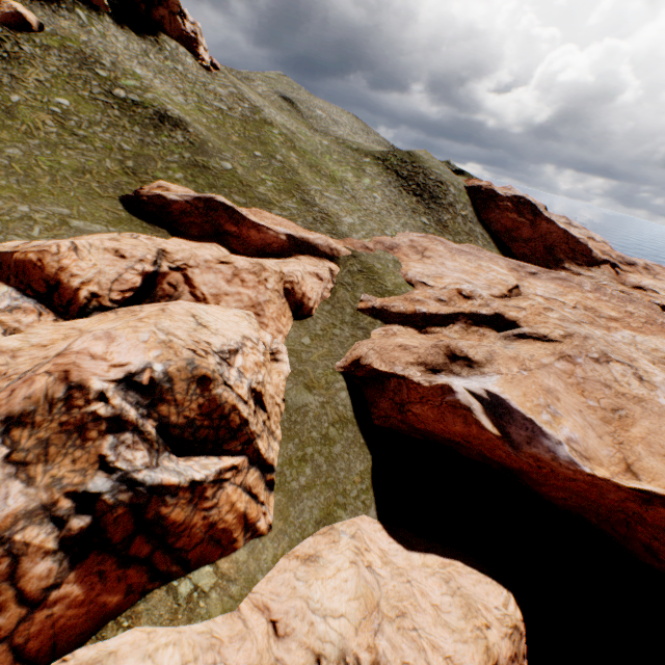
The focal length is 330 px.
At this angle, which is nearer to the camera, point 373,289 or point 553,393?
point 553,393

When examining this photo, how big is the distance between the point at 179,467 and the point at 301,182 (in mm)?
34923

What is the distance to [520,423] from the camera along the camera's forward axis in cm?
1780

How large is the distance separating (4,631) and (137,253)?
1676 cm

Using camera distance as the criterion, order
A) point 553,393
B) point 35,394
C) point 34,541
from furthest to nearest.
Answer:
point 553,393, point 35,394, point 34,541

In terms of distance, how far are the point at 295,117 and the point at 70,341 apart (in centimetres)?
6474

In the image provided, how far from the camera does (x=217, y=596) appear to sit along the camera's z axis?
486 inches

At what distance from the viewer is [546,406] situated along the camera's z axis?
1859 centimetres

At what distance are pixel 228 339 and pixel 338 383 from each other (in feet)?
29.7

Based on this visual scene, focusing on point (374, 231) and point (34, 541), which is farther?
point (374, 231)

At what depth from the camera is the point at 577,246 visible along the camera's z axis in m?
53.9

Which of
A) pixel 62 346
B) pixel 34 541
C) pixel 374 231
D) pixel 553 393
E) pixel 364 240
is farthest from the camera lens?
pixel 374 231

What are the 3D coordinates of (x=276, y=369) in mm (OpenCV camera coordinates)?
(-3521, 2337, 21062)

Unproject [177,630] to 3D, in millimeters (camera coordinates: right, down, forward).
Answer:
(-5132, 9834, 10984)

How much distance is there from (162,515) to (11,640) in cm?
419

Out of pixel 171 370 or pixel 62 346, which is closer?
pixel 171 370

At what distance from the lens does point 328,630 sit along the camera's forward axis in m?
11.4

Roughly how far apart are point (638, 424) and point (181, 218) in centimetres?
3525

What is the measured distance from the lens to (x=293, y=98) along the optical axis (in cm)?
7088

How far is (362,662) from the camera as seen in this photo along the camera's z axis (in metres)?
11.0

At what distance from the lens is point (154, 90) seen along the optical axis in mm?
36625

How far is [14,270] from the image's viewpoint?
17.2m

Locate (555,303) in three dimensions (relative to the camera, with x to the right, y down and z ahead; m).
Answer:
(24.89, -3.19, 37.12)
